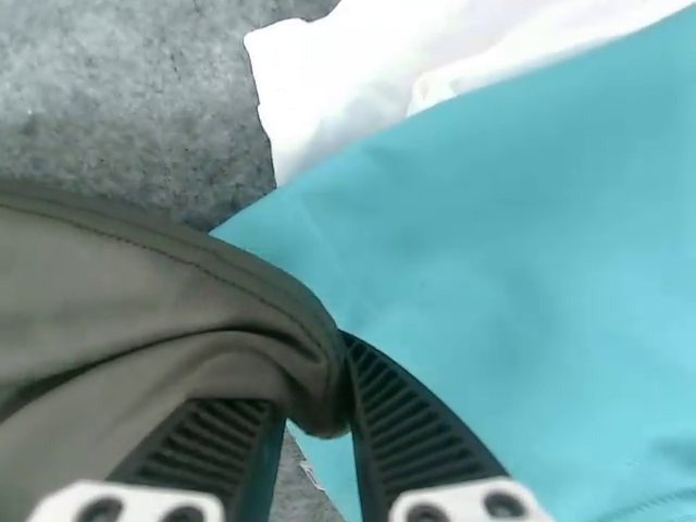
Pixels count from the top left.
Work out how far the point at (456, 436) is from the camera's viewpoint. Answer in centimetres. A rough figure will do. 9 cm
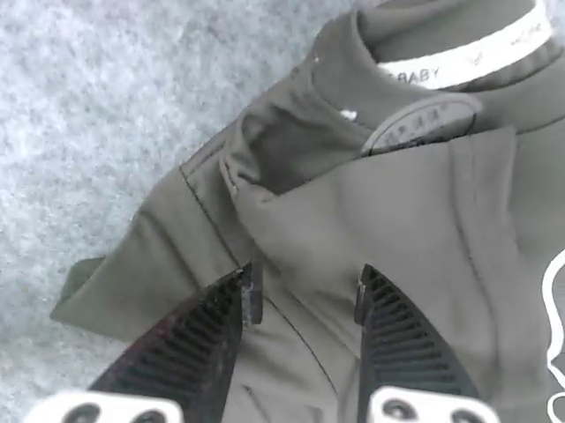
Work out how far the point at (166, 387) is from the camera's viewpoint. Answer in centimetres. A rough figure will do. 8 cm
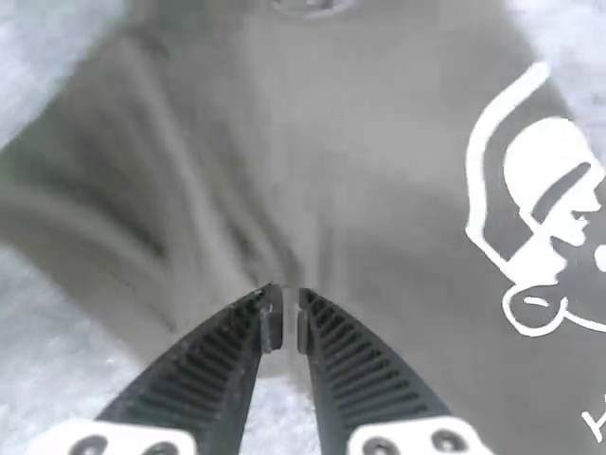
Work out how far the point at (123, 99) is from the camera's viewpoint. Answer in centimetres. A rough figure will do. 17 cm
